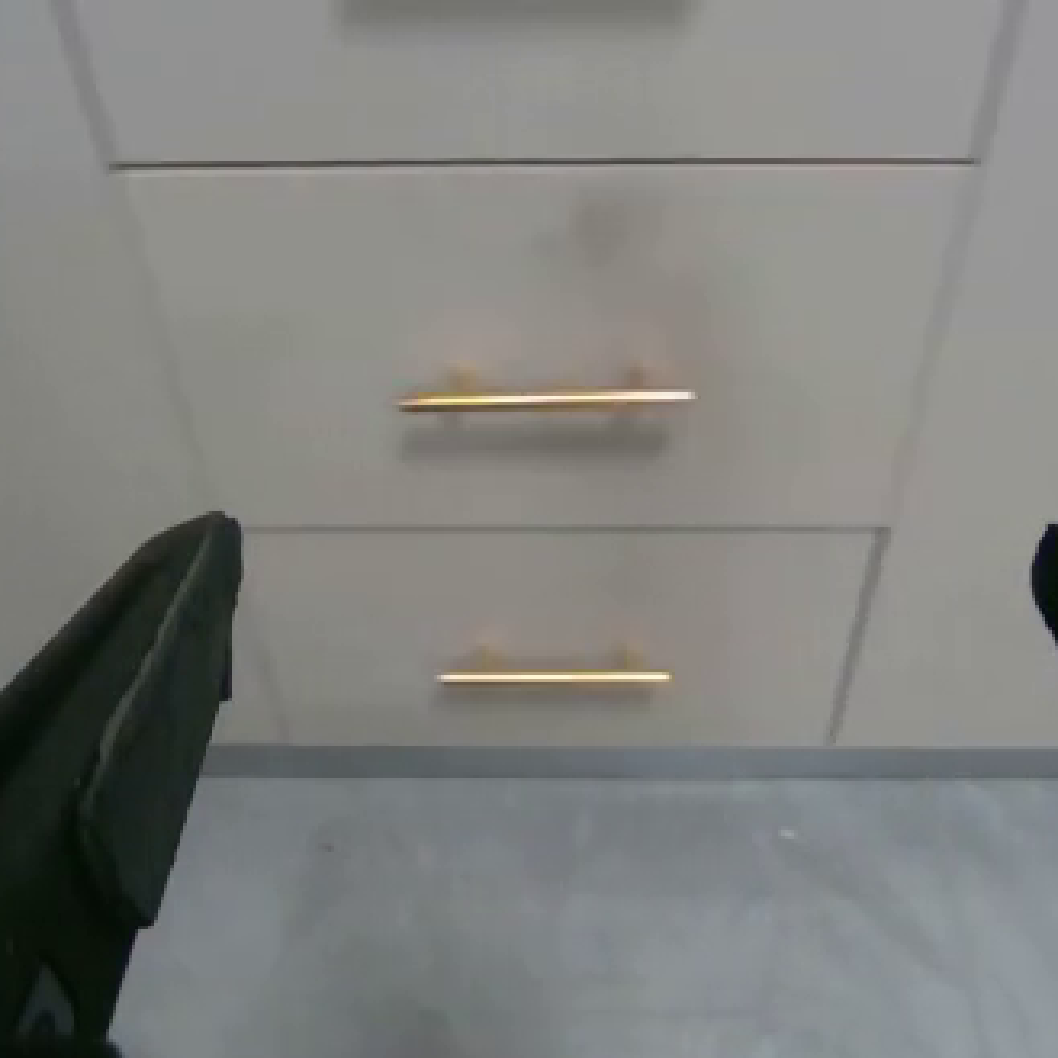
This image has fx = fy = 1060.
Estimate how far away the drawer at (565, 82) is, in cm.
46.4
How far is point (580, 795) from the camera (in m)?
0.84
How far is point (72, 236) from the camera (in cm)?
51.6
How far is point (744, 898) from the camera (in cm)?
79.2
